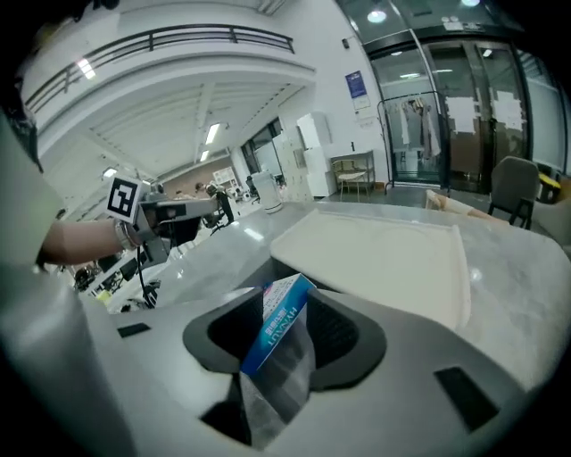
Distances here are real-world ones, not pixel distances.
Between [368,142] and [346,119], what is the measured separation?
589 millimetres

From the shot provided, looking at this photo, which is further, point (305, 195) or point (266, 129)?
point (266, 129)

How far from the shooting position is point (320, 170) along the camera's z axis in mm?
2463

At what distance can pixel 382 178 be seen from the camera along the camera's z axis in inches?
81.62

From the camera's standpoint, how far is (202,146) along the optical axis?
3.931m

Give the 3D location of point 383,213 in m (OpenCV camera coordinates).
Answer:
(0.268, -0.031, 0.327)

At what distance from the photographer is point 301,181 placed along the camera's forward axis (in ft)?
10.107

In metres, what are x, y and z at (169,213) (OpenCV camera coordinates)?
(-0.190, -0.018, 0.180)

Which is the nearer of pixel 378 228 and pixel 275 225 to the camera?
pixel 378 228

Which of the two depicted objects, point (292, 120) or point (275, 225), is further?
point (292, 120)

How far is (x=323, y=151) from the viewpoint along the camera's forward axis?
2251 millimetres

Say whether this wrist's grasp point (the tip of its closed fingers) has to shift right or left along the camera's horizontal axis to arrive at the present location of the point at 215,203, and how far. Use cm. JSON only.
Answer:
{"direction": "left", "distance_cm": 11.8}

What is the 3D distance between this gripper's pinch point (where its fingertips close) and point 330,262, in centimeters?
7.5

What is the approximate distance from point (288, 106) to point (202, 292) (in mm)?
3826

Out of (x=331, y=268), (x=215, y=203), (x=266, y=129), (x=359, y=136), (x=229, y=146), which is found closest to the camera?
(x=331, y=268)

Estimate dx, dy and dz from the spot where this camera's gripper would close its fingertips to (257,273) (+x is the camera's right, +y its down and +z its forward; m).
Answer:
(-0.037, 0.021, 0.090)

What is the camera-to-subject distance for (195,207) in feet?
0.667

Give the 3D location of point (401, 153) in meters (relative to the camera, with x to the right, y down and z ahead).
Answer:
(2.063, -1.265, 1.807)

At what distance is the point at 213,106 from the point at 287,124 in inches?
70.60

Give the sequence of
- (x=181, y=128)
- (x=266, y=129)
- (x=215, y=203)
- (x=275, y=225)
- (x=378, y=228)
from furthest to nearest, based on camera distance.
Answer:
1. (x=266, y=129)
2. (x=181, y=128)
3. (x=275, y=225)
4. (x=215, y=203)
5. (x=378, y=228)

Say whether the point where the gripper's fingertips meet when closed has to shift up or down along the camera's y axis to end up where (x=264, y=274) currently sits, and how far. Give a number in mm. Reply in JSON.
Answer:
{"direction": "down", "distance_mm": 25}

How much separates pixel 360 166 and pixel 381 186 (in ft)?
1.751

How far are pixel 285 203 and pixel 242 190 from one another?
5.282 metres

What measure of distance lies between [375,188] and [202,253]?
281.9cm

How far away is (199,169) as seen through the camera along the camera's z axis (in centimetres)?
484.6

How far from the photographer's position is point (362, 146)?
80.41 inches

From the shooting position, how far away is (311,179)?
2.759 metres
